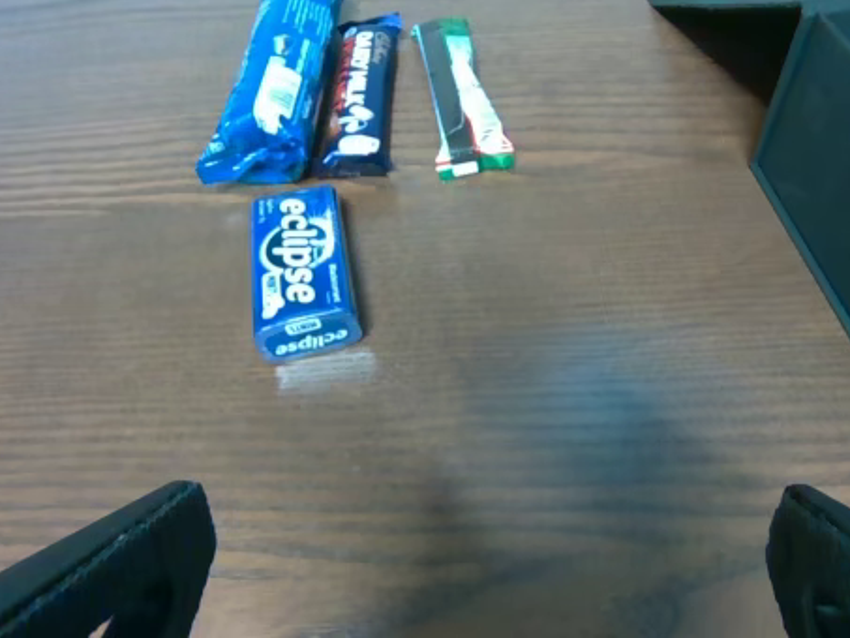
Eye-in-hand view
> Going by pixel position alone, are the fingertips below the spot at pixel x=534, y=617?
nope
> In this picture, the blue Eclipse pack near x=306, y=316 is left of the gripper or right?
left
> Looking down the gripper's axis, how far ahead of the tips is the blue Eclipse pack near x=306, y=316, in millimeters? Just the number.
136
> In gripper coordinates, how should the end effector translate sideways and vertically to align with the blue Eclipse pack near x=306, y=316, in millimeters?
left 68, down 36
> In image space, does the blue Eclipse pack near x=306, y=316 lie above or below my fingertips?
above
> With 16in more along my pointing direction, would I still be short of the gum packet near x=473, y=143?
nope
